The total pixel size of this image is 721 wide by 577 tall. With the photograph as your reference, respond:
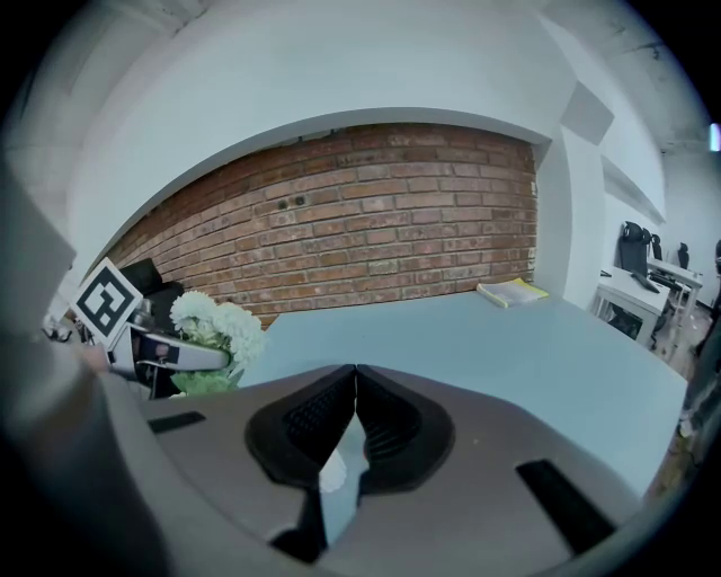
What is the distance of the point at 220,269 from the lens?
0.672m

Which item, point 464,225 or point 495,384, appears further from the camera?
point 464,225

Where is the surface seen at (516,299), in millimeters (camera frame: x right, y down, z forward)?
(590, 58, 498)

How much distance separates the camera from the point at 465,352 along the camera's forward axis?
357mm

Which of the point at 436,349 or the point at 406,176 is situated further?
the point at 406,176

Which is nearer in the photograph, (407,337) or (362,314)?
(407,337)

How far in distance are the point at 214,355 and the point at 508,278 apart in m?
1.003

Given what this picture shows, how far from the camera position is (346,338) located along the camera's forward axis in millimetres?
494

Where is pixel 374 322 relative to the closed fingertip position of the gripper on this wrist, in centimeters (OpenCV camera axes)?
(6.3, 7.7, 44.9)

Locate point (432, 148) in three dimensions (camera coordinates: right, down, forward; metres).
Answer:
(0.274, -0.501, 0.503)

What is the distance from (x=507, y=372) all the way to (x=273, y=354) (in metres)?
0.597

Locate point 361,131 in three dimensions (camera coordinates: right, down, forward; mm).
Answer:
(12, -550, 494)

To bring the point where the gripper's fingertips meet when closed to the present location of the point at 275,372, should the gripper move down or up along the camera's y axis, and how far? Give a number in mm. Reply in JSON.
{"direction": "down", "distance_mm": 174}

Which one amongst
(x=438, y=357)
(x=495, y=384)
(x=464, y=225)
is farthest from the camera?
(x=464, y=225)

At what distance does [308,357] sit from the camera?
0.430 m

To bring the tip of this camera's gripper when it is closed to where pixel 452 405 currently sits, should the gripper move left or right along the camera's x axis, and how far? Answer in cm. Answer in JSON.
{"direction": "right", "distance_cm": 4.4}

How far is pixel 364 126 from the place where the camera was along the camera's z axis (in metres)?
0.487

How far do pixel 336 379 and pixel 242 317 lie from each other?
0.560 feet

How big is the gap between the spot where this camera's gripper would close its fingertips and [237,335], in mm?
152

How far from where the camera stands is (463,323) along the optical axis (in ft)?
1.520

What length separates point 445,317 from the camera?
0.520 metres

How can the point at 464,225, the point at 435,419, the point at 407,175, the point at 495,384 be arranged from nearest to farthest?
the point at 435,419, the point at 495,384, the point at 407,175, the point at 464,225

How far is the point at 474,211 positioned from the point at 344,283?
1.971 ft

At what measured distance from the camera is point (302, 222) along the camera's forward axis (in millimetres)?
605

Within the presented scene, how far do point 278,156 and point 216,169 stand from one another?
311 millimetres

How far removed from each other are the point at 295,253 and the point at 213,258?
0.433 meters

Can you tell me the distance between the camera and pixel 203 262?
0.662 meters
